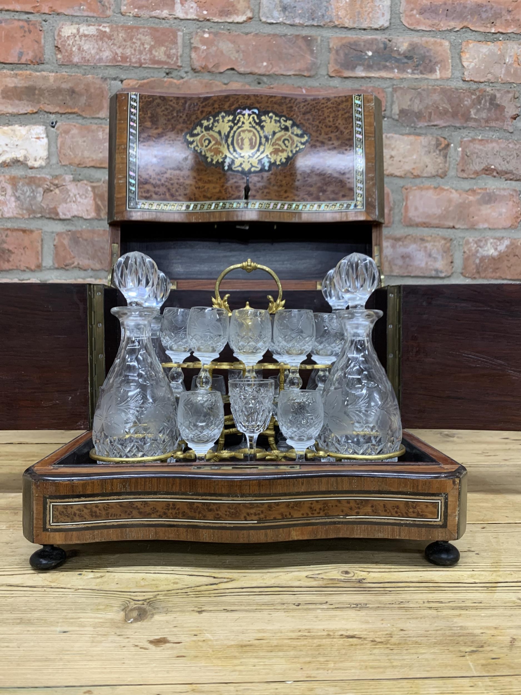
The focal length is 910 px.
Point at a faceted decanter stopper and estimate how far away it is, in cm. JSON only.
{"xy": [356, 278], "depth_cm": 84.1}
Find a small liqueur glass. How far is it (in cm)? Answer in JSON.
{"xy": [176, 342], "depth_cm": 87.2}
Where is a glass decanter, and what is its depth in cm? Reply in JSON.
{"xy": [358, 374], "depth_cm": 80.3}
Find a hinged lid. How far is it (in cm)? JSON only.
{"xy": [246, 156], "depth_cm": 103.0}
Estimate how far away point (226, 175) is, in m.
1.03
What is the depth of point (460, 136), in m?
1.19
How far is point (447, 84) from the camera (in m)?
1.19
